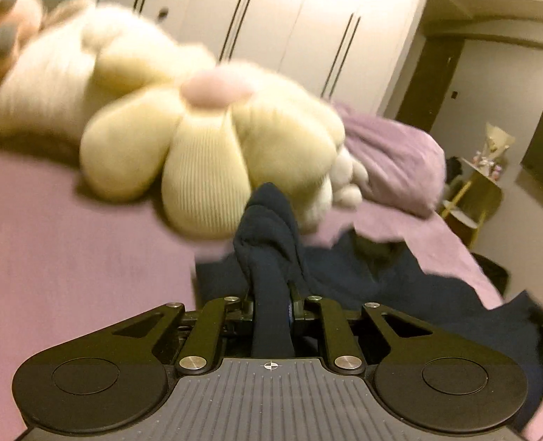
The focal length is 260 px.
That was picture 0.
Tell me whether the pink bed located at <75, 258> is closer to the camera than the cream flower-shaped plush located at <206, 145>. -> yes
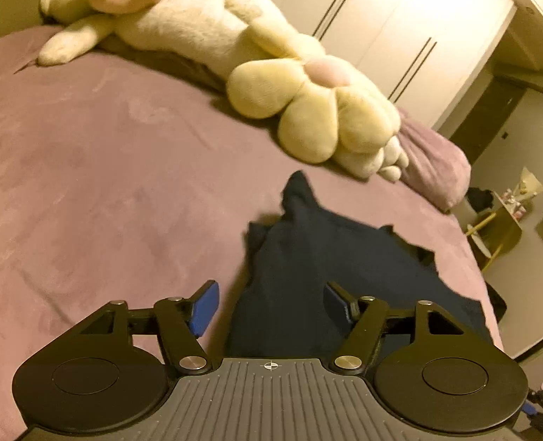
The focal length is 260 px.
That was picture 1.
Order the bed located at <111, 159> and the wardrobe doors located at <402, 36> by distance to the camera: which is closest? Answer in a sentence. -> It's the bed.
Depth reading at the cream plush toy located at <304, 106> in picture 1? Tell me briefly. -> Looks like 0.566 m.
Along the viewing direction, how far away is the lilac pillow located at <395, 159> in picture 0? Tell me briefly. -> 0.695 m.
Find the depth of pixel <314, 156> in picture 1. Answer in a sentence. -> It's roughly 0.589 m from the lens.
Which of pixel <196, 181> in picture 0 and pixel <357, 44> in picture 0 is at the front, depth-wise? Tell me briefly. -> Should be pixel <196, 181> in picture 0.
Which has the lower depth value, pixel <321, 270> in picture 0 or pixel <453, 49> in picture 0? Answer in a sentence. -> Pixel <321, 270> in picture 0 is nearer the lens.
